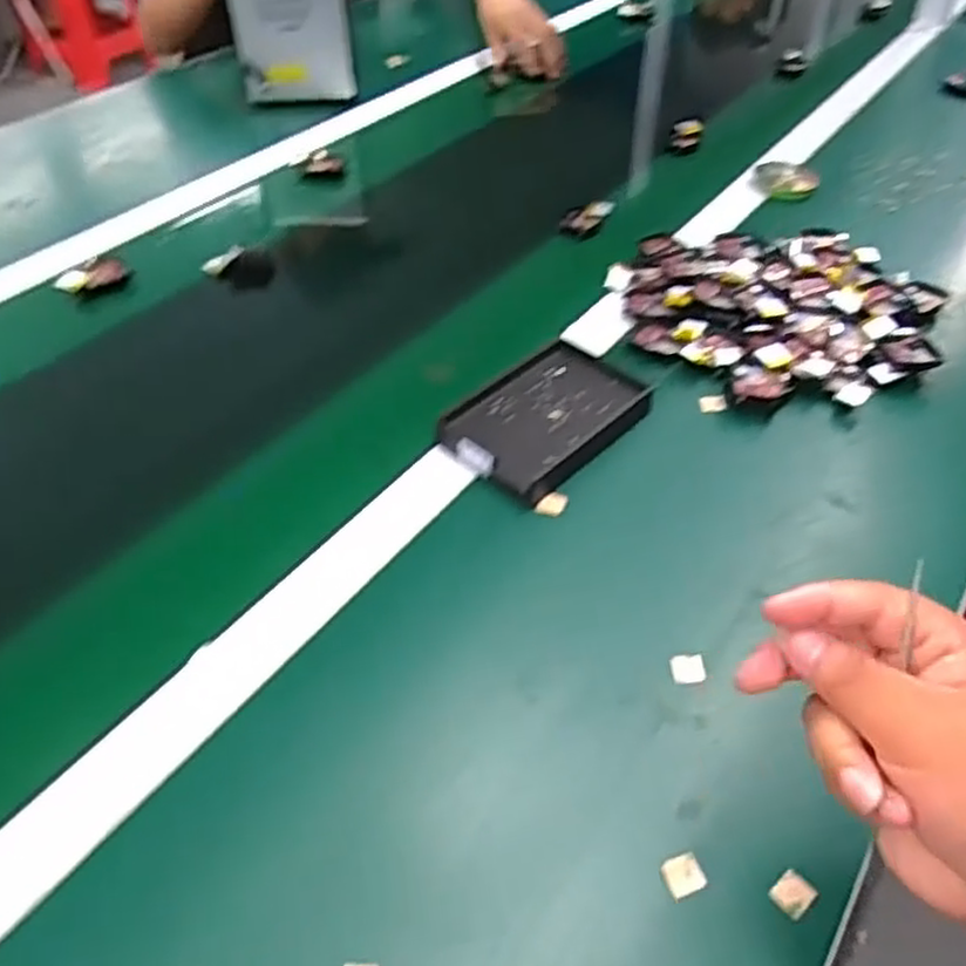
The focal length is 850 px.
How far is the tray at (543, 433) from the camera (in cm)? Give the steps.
Opposite edges: (484, 478), (616, 368)
Actual span ≈ 12.1 cm
Span in pixels = √((616 - 484)² + (478 - 368)²) = 172 px
Distance = focal length × actual span / span in pixels = 850 × 12.1 / 172 = 59.8 cm
